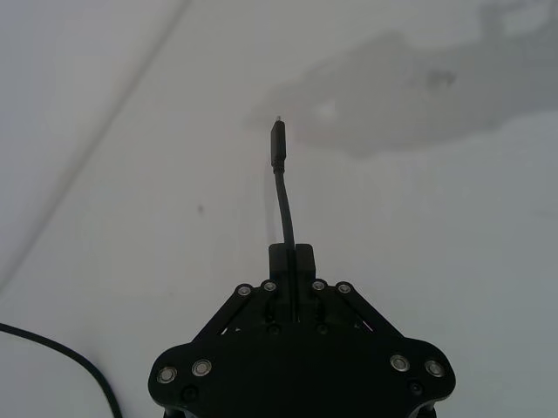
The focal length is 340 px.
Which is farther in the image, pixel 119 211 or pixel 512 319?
pixel 119 211

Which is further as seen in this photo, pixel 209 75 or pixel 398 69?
pixel 209 75

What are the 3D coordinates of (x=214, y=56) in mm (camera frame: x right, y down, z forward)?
(-61, -148, 327)

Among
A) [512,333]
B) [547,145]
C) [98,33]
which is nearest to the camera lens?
[512,333]

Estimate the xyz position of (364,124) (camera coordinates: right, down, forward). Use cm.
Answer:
(5.8, -5.8, 23.1)

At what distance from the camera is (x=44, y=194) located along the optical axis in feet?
1.083

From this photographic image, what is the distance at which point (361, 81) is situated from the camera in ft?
0.819

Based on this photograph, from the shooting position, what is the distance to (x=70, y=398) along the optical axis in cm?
21.5

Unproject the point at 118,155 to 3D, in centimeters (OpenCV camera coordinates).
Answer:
(-14.6, -5.0, 31.2)

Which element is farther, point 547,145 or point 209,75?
point 209,75

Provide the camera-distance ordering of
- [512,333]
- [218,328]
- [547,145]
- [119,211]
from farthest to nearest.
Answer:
[119,211], [547,145], [512,333], [218,328]

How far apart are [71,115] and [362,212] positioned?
1.002 ft

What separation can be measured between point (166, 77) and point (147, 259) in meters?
0.195

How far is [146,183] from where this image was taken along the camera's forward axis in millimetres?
281

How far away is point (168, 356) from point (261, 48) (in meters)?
0.279

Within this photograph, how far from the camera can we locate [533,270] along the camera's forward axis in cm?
16.3

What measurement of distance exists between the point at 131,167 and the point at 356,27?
0.733 feet

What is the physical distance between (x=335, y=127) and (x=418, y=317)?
0.438 ft

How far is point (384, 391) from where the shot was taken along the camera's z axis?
3.53 inches

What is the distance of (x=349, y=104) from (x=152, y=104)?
193mm

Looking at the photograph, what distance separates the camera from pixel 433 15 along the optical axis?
0.260 meters

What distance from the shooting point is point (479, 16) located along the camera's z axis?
0.808 ft

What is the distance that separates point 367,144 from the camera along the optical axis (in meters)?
0.223
